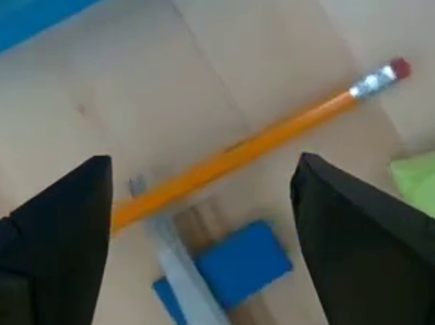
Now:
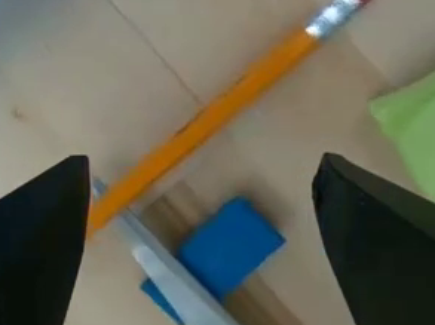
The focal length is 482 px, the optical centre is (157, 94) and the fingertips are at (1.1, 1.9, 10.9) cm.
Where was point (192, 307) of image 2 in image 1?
[199, 314]
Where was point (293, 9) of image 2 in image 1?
[341, 72]
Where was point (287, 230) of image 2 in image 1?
[295, 260]
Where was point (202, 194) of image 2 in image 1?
[228, 212]
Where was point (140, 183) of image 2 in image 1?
[176, 191]
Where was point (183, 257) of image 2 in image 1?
[200, 266]
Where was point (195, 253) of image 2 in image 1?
[211, 264]
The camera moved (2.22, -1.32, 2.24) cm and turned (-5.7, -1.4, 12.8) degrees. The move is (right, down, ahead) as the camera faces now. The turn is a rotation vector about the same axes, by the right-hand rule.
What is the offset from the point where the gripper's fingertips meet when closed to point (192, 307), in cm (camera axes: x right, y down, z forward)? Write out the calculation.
Same point in image 1: (199, 314)
Lens distortion: small
Corrected for the turn = (199, 314) rotated by (5.7, 1.4, -12.8) degrees = (250, 244)
Parallax in y = 244 - 307 = -63 px
Pixels from centre = 244 - 94 = 150 px
Depth = (focal length * move down - pixels from centre * move ahead) / parallax = (482 * (-1.32) - 150 * 2.24) / (-63) = (-636.24 - 336) / (-63) = -972.24 / (-63) = 15.4 cm
Right of the camera = (x - centre x) * depth / focal length = (192 - 157) * 15.4 / 482 = 1.1 cm
Down from the camera = (y - centre y) * depth / focal length = (307 - 94) * 15.4 / 482 = 6.8 cm
Offset = (right, down, depth) - fingertips = (1.1, 6.8, 15.4) - (1.1, 1.9, 10.9) = (0.0, 4.9, 4.5) cm
Between the fingers? no
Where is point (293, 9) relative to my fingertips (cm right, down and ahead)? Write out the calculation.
Same point in image 1: (341, 72)
Lens distortion: small
Corrected for the turn = (341, 72) rotated by (5.7, 1.4, -12.8) degrees = (342, -19)
Parallax in x = 342 - 293 = 49 px
Pixels from centre = 342 - 157 = 185 px
Depth = (focal length * move right - pixels from centre * move ahead) / parallax = (482 * 2.22 - 185 * 2.24) / 49 = (1070.04 - 414.4) / 49 = 655.64 / 49 = 13.4 cm
Right of the camera = (x - centre x) * depth / focal length = (293 - 157) * 13.4 / 482 = 3.8 cm
Down from the camera = (y - centre y) * depth / focal length = (9 - 94) * 13.4 / 482 = -2.4 cm
Offset = (right, down, depth) - fingertips = (3.8, -2.4, 13.4) - (1.1, 1.9, 10.9) = (2.7, -4.3, 2.5) cm
Between the fingers? no
